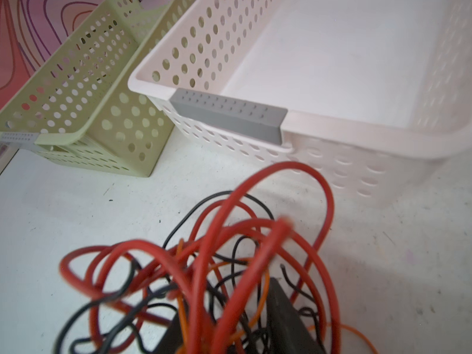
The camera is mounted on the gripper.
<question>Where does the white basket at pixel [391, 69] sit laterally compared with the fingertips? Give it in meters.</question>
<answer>Close to 0.146 m right.</answer>
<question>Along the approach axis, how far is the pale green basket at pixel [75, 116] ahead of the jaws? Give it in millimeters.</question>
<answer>265 mm along the approach axis.</answer>
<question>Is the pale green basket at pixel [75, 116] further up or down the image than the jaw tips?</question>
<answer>The pale green basket at pixel [75, 116] is further up in the image.</answer>
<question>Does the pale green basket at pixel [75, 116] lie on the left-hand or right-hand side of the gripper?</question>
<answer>Hmm, left.</answer>
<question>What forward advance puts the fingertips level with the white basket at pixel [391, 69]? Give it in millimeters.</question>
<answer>Estimated 136 mm.</answer>
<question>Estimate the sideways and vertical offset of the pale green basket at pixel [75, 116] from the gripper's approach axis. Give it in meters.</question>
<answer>Move the gripper 0.247 m left and 0.025 m up.</answer>
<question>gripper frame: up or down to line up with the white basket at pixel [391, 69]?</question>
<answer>In the tool frame, pointing straight at the white basket at pixel [391, 69] requires the gripper to move up.</answer>
